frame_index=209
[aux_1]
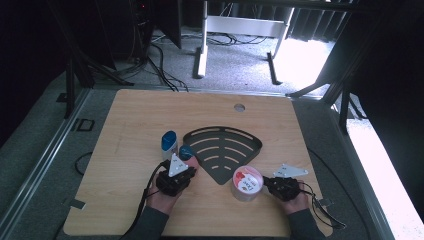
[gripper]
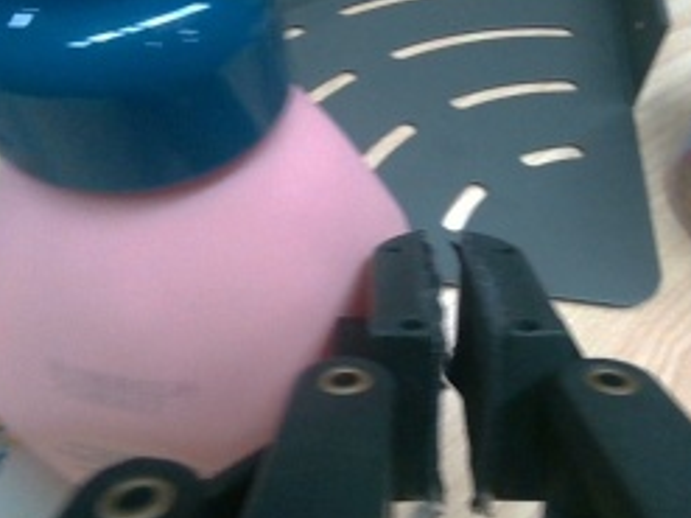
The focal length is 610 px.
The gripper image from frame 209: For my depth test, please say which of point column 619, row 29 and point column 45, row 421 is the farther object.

Point column 619, row 29 is deeper.

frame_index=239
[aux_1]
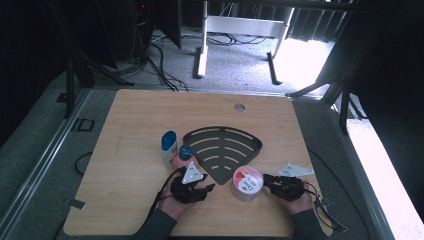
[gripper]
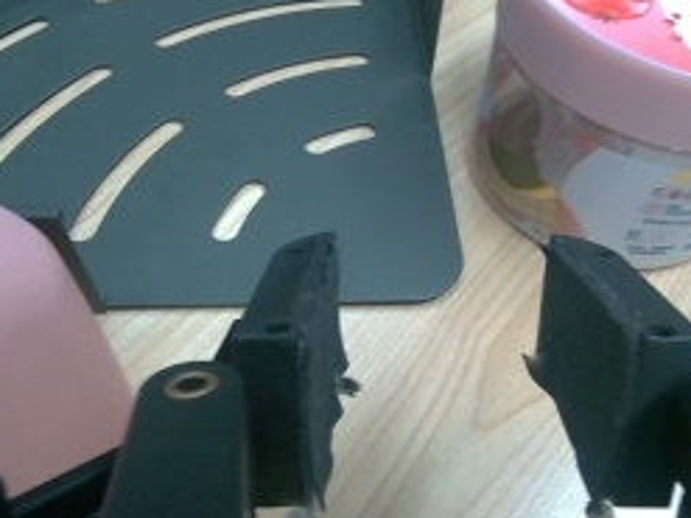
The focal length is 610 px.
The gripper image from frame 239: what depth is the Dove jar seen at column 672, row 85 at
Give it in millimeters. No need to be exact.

129 mm or so.

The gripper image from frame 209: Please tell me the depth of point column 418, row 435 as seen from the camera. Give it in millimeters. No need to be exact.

Roughly 80 mm from the viewpoint.

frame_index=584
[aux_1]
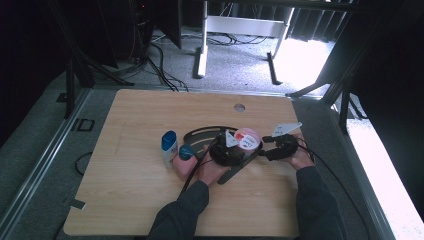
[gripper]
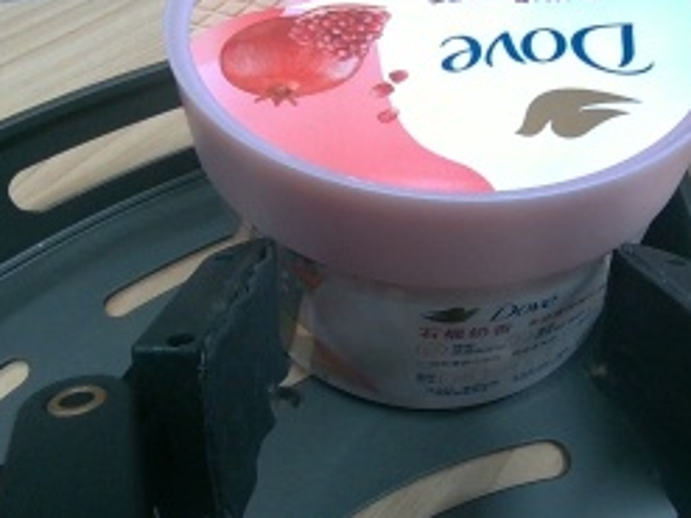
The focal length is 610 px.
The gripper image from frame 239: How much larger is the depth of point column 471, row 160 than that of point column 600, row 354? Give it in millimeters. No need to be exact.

It's 123 mm deeper.

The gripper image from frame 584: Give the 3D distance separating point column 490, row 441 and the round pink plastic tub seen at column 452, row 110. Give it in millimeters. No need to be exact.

Roughly 76 mm.

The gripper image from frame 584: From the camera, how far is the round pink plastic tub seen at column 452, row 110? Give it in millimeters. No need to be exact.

I'd say 91 mm.

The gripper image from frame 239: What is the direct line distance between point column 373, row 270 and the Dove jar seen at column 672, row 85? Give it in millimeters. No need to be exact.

About 90 mm, straight-line.

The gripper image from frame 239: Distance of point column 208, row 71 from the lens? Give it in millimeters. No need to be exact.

229 mm, roughly.

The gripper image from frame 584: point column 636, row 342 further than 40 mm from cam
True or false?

true

